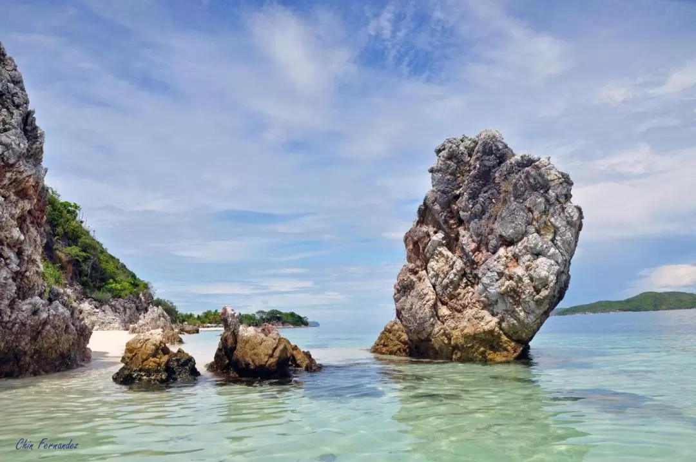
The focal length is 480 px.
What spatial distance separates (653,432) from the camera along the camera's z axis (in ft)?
28.0

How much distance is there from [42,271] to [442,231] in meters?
17.7

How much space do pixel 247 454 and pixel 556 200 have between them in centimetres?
1714

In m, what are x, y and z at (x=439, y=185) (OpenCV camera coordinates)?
(4.66, -2.34, 24.69)

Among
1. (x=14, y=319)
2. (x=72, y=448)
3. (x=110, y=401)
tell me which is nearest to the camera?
(x=72, y=448)

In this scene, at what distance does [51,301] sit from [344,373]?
12.0 metres

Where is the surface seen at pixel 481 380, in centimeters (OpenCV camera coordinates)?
(416, 468, 1512)

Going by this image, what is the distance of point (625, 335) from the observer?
35.8 metres

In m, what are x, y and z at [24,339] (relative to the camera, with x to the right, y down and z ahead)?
(-11.06, 3.73, 16.53)

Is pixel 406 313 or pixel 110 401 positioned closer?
pixel 110 401

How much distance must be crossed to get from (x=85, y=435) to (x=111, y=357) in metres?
17.2

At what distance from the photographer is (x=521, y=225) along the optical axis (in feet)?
67.7

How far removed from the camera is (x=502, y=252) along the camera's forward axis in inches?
830

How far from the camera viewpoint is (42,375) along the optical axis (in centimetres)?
1714

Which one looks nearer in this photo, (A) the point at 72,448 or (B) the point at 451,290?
(A) the point at 72,448

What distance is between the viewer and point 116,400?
12375 millimetres

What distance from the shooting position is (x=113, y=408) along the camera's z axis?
11344 millimetres

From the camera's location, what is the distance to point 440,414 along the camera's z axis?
10312mm

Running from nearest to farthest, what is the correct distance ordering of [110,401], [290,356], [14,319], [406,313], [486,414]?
[486,414] → [110,401] → [14,319] → [290,356] → [406,313]

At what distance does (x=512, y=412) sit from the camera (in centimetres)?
1038

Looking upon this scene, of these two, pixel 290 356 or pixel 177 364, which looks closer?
pixel 177 364

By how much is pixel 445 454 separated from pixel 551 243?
572 inches

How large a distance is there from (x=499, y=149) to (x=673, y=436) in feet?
55.5
